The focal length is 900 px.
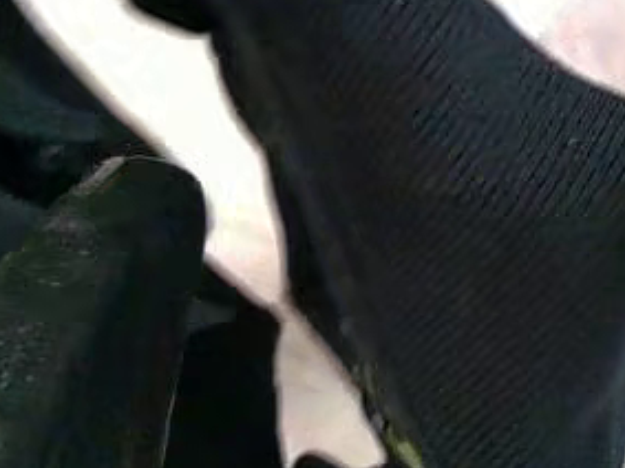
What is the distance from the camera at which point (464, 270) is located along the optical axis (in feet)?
0.333

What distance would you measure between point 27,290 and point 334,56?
1.67 inches

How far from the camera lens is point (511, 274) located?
101 millimetres

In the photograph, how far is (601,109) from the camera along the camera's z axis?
3.80 inches

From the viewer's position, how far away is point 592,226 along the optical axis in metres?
0.098

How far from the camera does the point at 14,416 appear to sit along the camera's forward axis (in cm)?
6.3

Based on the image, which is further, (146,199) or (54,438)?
(146,199)

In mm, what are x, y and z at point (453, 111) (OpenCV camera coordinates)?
(15, -13, 95)

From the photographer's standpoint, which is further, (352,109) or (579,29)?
(579,29)

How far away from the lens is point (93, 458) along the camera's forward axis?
70mm

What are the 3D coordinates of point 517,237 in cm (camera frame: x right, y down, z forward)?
(2.3, 0.0, 9.9)

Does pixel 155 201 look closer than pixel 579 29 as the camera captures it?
Yes

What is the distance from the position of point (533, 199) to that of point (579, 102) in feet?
0.039

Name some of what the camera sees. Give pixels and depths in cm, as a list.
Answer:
- black garment (422, 281): 10.4 cm

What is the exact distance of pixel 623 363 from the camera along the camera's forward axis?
0.352ft

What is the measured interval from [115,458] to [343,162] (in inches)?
1.69

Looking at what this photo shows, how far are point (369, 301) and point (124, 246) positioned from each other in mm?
37

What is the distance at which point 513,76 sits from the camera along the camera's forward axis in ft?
0.312
